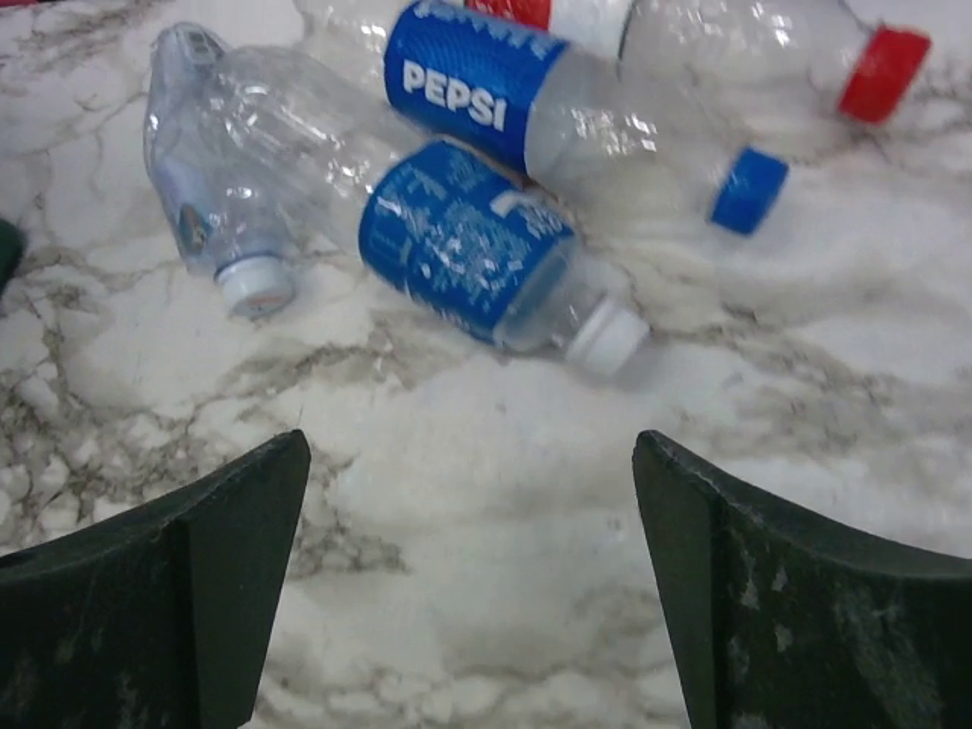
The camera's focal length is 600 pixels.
- Seen from the reverse side of a transparent slide of this photo, which side of the white cap located at [612, 333] is the bottle located at [228, 227] on: right or left?
A: left
B: right
- B: right
- Putting the bottle located at [228, 227] into the spot the white cap located at [612, 333] currently occupies means moving it which way in the image, left or right?
A: left
B: right
- B: right
